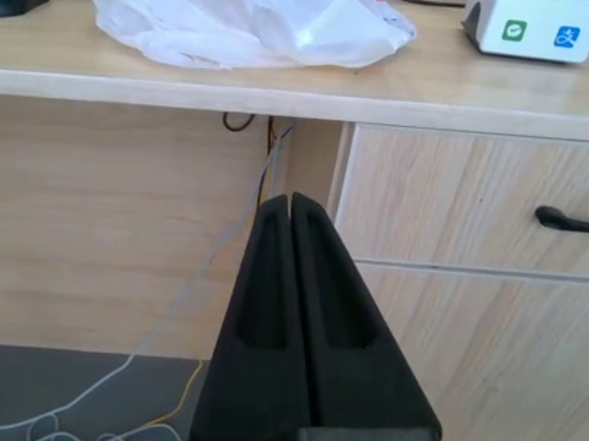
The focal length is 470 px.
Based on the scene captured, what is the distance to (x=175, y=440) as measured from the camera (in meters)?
1.036

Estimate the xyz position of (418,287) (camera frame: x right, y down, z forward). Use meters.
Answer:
(0.116, 0.064, 0.463)

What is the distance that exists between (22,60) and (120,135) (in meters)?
0.501

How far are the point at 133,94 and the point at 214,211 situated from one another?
24.28 inches

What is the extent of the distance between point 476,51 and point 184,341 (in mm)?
992

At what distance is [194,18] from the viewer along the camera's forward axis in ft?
1.105

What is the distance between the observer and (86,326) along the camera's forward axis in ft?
3.746

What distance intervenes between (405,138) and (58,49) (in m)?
0.284

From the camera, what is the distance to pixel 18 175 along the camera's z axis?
0.873 m

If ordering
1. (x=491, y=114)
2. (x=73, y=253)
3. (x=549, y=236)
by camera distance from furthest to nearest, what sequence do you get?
(x=73, y=253)
(x=549, y=236)
(x=491, y=114)

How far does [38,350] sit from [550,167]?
1.219m

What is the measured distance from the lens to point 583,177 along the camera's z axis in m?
0.393

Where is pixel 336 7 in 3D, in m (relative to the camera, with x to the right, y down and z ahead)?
(0.024, -0.130, 0.292)

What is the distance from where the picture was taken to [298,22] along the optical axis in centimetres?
29.5

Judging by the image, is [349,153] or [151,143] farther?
[151,143]

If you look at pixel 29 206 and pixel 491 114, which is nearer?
pixel 491 114

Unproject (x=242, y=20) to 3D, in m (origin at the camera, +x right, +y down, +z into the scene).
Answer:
(-0.037, -0.136, 0.319)

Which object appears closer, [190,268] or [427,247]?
[427,247]

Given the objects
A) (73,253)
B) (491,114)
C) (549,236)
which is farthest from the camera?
(73,253)

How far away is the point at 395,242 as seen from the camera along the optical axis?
42.6 centimetres

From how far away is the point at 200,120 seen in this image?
2.694 feet

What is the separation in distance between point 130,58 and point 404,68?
21.7cm

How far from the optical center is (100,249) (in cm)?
99.1
